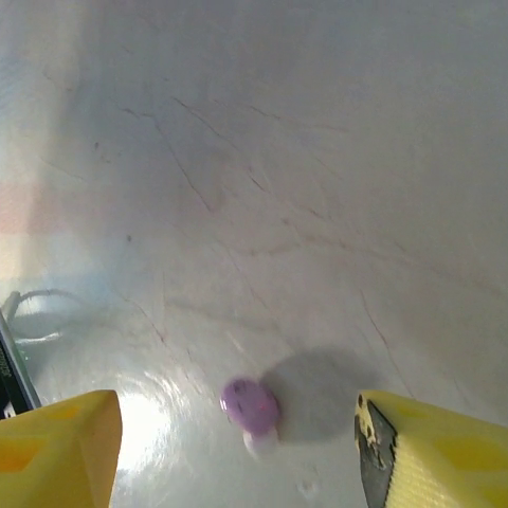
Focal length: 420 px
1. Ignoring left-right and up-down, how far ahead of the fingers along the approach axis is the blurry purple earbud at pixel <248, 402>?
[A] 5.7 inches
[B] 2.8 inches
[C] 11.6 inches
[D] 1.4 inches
D
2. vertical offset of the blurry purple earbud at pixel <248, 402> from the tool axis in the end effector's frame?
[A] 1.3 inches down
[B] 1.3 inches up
A
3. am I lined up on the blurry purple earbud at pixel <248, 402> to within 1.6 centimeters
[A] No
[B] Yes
A
